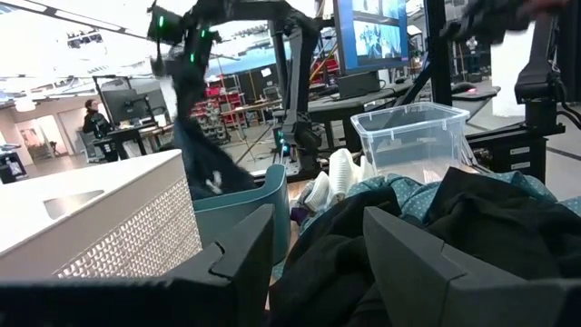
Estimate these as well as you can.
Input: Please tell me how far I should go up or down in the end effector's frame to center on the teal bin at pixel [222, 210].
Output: 13.6 cm down
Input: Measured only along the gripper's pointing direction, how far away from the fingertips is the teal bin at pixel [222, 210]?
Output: 25.8 cm
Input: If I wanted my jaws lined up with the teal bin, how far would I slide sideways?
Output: 10.6 cm to the left
